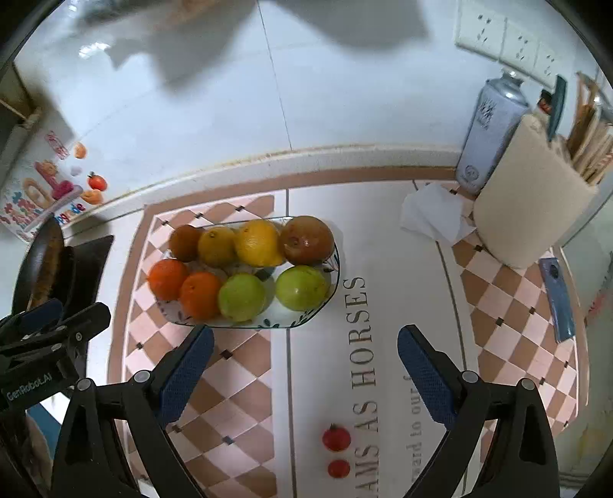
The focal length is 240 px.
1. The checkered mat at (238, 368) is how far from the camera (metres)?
approx. 0.271 m
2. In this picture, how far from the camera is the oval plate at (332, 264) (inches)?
approx. 11.6 in
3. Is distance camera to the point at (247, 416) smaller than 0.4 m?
yes
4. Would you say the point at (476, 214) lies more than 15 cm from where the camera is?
yes
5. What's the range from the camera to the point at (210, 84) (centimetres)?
approx. 24.9 cm
